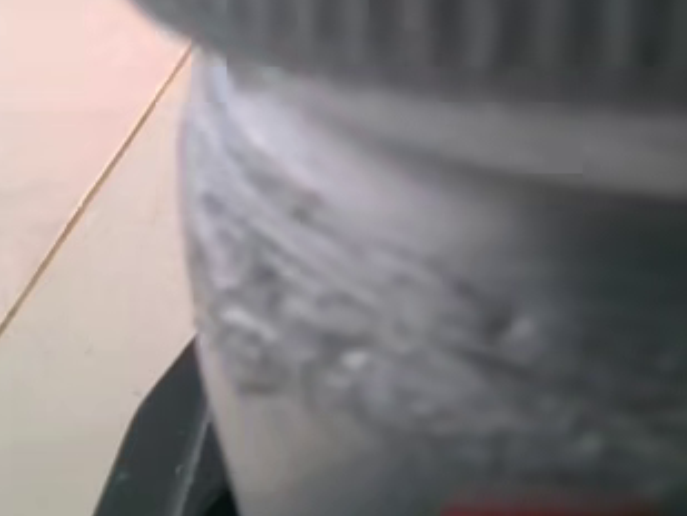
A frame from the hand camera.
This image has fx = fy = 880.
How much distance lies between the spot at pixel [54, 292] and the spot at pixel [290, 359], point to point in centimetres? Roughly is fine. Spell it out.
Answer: thirty-two centimetres
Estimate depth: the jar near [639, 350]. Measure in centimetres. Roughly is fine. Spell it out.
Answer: five centimetres
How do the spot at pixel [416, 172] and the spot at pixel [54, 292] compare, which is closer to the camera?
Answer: the spot at pixel [416, 172]
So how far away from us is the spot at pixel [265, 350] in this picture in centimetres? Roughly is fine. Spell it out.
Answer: six centimetres
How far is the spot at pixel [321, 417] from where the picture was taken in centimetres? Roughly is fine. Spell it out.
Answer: six centimetres
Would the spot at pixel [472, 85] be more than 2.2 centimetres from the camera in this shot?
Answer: yes
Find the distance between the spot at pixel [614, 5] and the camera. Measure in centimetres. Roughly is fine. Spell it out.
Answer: five centimetres
